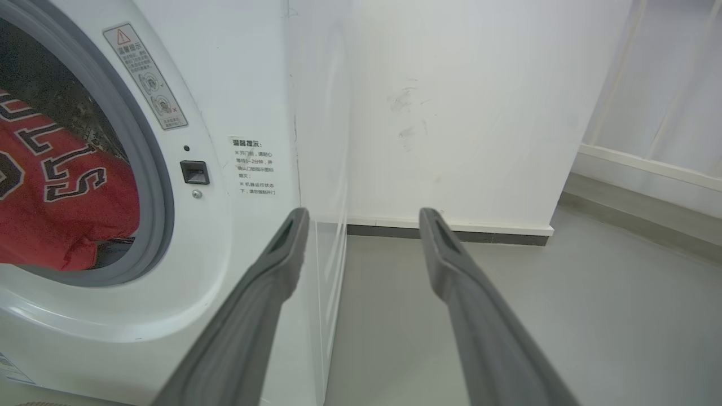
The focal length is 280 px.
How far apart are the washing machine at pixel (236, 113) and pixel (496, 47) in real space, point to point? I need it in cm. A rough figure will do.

75

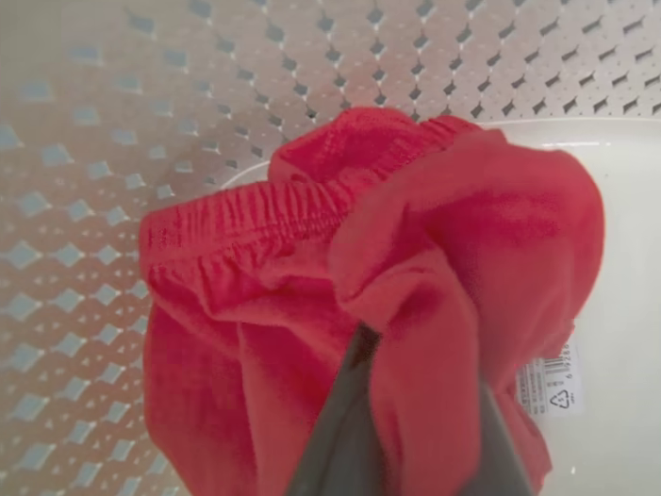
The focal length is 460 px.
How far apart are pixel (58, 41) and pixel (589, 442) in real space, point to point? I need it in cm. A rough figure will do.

24

